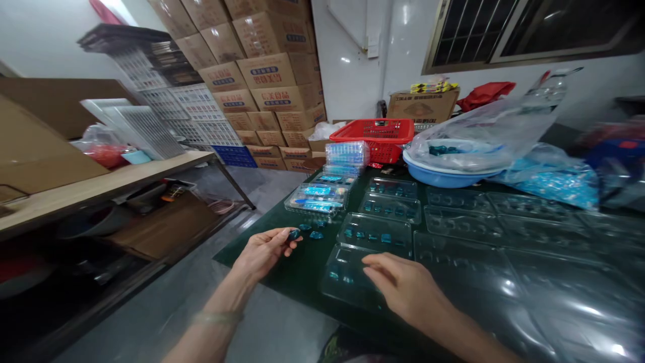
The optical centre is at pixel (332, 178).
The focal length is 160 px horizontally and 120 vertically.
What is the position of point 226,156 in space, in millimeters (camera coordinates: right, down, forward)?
(-1671, -449, 2506)

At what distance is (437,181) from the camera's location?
0.505 meters

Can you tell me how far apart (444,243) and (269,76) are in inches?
66.24

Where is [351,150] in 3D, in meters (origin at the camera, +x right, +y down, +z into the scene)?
(0.064, -0.132, 0.569)

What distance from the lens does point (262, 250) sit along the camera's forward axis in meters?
0.257

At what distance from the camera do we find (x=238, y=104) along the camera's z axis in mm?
1567

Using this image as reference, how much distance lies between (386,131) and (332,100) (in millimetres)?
1151

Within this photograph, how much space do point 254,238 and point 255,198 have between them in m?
1.612

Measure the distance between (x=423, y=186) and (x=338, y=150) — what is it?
1.080 feet

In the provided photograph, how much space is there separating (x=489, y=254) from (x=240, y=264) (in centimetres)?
44.5

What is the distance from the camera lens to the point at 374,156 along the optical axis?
65.7 cm

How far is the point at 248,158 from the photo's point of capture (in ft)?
7.770

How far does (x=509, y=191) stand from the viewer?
489 millimetres

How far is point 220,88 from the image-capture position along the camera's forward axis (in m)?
1.509

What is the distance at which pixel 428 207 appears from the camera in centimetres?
43.0

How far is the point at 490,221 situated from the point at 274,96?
170.5 centimetres

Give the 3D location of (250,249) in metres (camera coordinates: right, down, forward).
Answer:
(-0.134, 0.155, 0.259)

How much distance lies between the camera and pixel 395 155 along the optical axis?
671 millimetres
